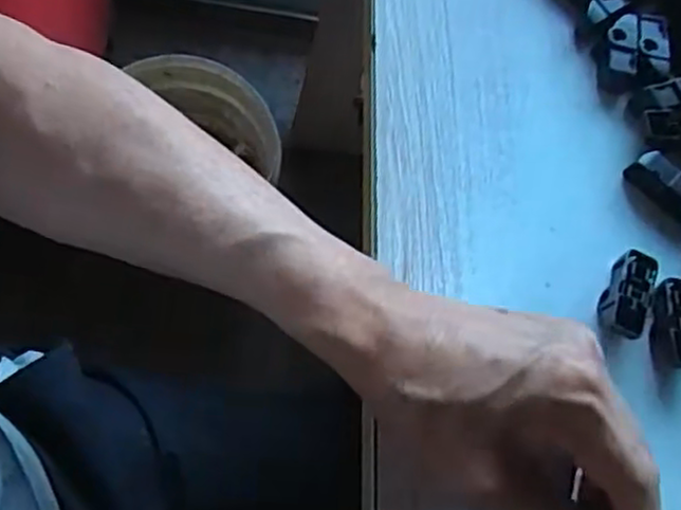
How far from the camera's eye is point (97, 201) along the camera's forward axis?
1.037ft

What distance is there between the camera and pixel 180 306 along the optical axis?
3.258 ft

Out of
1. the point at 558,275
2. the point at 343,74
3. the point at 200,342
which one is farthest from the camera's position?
the point at 343,74

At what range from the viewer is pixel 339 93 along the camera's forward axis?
51.49 inches

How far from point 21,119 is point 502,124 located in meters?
0.254

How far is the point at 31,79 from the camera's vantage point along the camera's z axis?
307mm

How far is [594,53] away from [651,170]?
0.084 m

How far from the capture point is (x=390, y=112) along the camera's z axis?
1.306 ft

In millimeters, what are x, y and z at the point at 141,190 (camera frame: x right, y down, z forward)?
(-85, -27, 307)

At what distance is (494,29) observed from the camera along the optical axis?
1.453ft

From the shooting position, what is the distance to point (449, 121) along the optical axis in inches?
15.99

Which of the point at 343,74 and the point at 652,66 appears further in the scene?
the point at 343,74

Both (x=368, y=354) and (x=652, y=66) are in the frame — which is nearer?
(x=368, y=354)

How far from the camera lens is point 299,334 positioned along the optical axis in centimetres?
30.9

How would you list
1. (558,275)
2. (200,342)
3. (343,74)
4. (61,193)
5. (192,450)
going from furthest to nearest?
1. (343,74)
2. (200,342)
3. (192,450)
4. (558,275)
5. (61,193)

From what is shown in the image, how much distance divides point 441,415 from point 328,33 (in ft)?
3.526

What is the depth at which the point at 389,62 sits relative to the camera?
40.7cm

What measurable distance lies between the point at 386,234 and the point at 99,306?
0.704m

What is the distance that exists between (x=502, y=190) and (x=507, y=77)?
74 mm

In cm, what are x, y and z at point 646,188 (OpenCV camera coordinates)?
(16.4, -3.6, 40.5)

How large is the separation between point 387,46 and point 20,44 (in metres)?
0.194

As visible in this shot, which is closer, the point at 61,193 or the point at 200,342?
the point at 61,193

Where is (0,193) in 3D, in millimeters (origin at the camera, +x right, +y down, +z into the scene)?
(-159, -29, 331)
